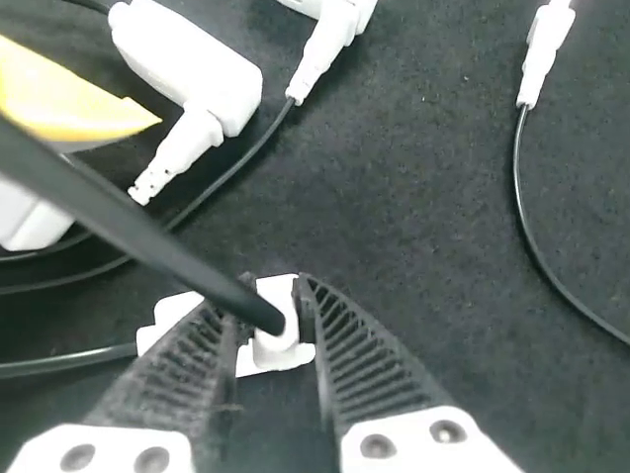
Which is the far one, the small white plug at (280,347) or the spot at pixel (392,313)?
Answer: Of the small white plug at (280,347) and the spot at pixel (392,313), the one sitting further away is the spot at pixel (392,313).
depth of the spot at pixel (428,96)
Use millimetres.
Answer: The spot at pixel (428,96) has a depth from the camera of 190 mm.
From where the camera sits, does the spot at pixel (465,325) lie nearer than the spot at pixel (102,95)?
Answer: No.
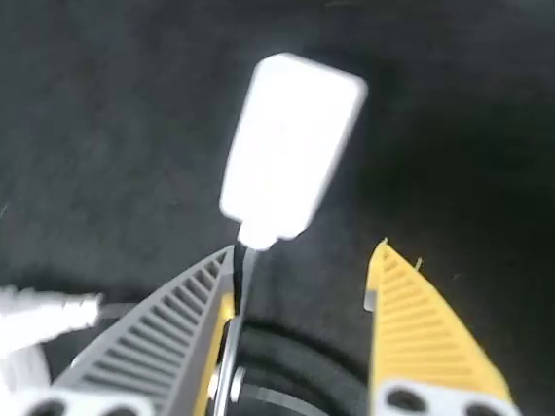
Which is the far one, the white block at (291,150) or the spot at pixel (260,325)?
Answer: Of the white block at (291,150) and the spot at pixel (260,325), the one sitting further away is the spot at pixel (260,325).
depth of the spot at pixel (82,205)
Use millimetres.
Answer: The spot at pixel (82,205) has a depth from the camera of 179 mm.
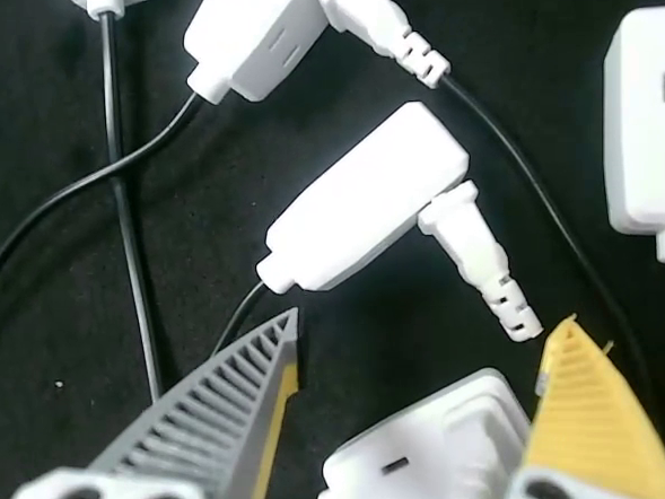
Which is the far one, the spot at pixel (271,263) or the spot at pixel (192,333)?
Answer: Of the spot at pixel (271,263) and the spot at pixel (192,333), the one sitting further away is the spot at pixel (192,333).
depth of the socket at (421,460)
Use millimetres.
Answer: The socket at (421,460) has a depth from the camera of 116 mm.
